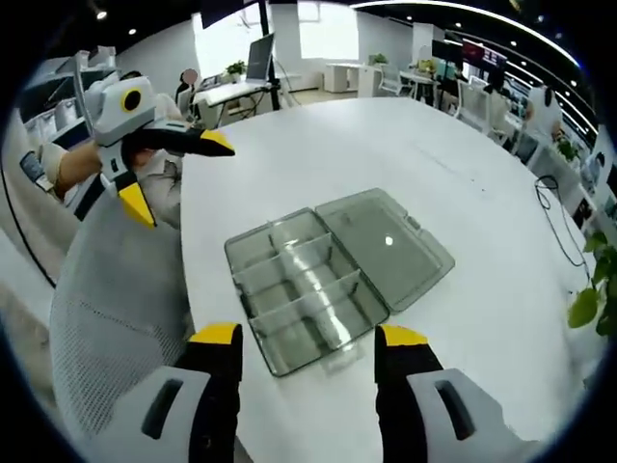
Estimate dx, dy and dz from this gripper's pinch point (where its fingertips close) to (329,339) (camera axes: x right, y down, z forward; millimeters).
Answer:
(17, 45, 64)

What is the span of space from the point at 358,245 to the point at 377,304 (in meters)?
0.075

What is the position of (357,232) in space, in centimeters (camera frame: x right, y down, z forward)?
(5.8, -0.3, 24.2)

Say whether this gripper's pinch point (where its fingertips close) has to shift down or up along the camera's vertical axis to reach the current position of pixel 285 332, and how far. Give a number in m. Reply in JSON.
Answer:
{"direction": "down", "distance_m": 0.040}

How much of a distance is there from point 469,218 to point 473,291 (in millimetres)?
150

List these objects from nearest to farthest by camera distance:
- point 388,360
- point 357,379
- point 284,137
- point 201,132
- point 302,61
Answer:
point 388,360
point 357,379
point 201,132
point 284,137
point 302,61

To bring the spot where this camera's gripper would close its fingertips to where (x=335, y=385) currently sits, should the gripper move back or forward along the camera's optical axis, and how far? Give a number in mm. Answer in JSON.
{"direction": "forward", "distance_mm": 33}

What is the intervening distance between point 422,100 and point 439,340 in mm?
4144

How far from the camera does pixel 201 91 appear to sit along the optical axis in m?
2.110

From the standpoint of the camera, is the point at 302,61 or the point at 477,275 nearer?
the point at 477,275

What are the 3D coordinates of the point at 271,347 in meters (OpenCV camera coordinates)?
(-0.039, 0.117, 0.186)

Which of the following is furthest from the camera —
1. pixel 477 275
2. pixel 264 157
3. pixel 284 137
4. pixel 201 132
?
pixel 284 137

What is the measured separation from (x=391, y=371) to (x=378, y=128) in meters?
0.611

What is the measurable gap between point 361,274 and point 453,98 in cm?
399.5

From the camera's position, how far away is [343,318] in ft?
0.665

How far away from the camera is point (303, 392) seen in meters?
0.155

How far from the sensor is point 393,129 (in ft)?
1.698

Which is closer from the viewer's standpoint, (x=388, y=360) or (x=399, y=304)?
(x=388, y=360)

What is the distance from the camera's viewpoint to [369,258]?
218 mm

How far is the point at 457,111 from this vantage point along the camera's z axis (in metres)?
1.325

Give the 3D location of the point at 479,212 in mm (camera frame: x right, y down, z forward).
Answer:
(328, -43, 289)

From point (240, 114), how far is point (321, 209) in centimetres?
359.7

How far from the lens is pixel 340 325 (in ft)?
0.651

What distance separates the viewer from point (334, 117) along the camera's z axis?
0.591 meters

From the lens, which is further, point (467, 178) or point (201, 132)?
point (467, 178)

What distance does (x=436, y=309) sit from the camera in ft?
0.645

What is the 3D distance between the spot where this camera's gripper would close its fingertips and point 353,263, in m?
0.095
